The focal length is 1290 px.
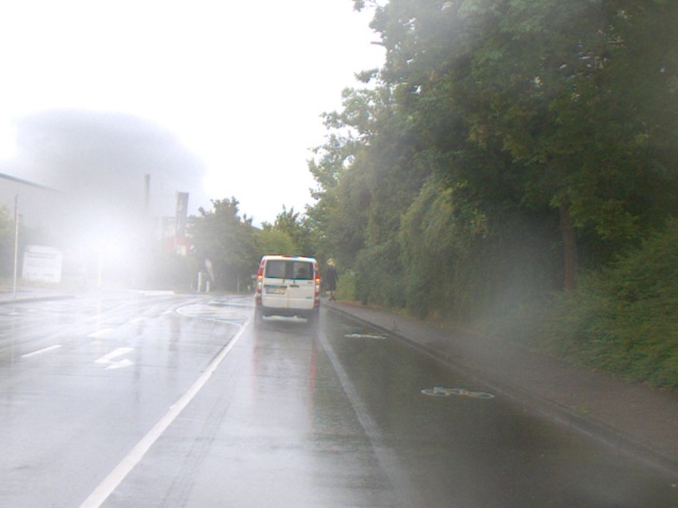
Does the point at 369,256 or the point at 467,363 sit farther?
the point at 369,256

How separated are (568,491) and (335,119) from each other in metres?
66.0

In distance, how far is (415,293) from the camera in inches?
1568

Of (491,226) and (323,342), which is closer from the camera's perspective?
(491,226)

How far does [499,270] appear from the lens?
102 feet

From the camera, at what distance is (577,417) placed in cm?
1465

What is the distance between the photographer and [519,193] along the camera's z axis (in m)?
26.7

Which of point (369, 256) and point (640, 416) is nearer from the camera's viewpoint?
point (640, 416)

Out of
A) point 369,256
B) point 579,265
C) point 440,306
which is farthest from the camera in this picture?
point 369,256

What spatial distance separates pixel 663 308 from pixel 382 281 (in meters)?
27.3

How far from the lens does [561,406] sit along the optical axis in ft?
51.2

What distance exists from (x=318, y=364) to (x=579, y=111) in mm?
17103

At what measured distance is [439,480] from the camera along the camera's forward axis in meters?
9.81

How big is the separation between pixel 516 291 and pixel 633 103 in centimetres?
1353

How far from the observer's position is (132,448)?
10694 millimetres

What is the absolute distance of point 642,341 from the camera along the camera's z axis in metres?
19.9

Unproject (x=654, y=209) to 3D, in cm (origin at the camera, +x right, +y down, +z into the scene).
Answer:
(617, -82, 2573)

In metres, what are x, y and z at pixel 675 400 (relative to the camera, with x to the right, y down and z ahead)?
(4.17, 1.74, 16.31)

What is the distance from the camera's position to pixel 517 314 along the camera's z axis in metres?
30.6

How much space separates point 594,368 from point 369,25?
9.10 m

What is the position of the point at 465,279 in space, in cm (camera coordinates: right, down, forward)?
(332, 64, 3411)

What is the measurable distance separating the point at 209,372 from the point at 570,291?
9.15 metres

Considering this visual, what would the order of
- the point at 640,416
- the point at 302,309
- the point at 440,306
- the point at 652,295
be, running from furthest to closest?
the point at 440,306, the point at 302,309, the point at 652,295, the point at 640,416
